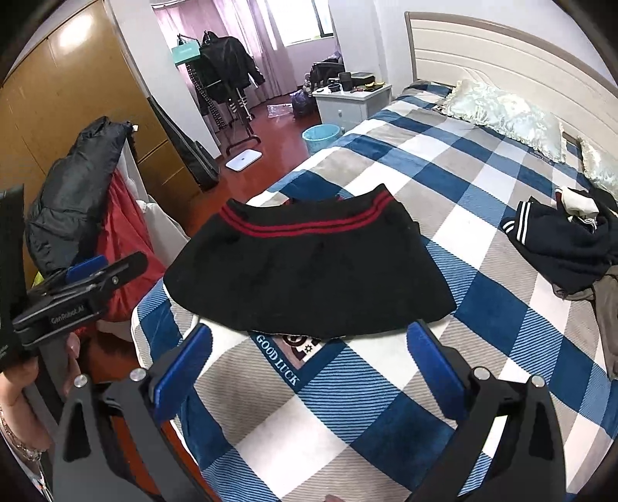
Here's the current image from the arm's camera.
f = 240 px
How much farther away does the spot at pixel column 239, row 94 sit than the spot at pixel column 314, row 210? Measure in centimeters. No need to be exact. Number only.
127

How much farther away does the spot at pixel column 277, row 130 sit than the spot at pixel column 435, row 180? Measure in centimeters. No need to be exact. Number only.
162

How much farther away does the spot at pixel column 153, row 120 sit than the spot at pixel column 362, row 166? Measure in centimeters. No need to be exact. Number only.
40

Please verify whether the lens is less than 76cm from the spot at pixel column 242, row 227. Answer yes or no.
Yes

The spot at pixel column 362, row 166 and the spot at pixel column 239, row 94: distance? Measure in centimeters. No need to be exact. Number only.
192

